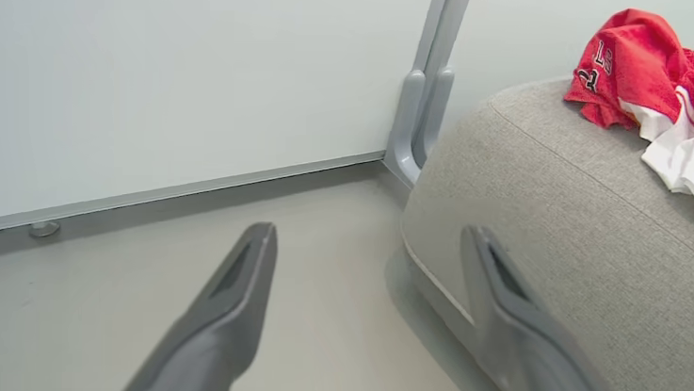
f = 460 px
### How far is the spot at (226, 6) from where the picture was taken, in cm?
54.3 centimetres

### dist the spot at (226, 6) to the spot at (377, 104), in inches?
11.9 inches

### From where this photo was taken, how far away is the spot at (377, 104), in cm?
76.6 centimetres

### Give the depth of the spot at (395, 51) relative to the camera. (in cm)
71.8 centimetres

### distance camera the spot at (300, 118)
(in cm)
69.8 centimetres

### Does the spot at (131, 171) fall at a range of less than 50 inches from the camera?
yep

